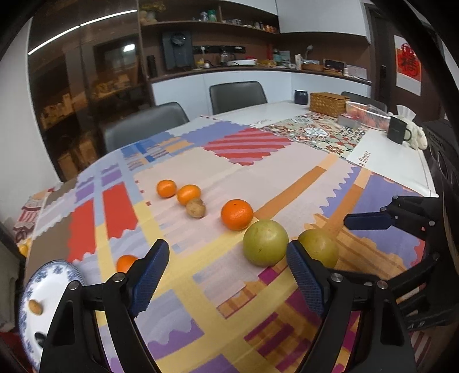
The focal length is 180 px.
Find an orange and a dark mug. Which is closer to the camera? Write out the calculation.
Orange: pixel (236, 211), depth ≈ 20.8 cm
Dark mug: pixel (301, 96), depth ≈ 83.5 cm
Depths: 20.8 < 83.5
Closer to the camera: orange
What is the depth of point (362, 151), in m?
0.374
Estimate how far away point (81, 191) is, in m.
0.358
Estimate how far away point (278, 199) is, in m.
0.263
